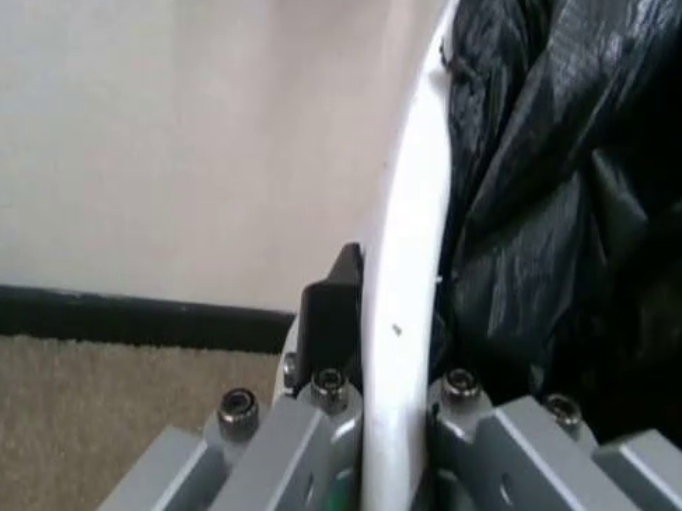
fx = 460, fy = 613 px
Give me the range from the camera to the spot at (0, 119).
339mm

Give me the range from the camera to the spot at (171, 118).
377mm

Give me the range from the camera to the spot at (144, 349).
500mm

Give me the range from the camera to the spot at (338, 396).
94mm

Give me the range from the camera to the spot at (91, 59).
335mm

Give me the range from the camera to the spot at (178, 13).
336mm

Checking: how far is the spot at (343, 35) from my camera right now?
381mm

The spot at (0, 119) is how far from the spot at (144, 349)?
229mm

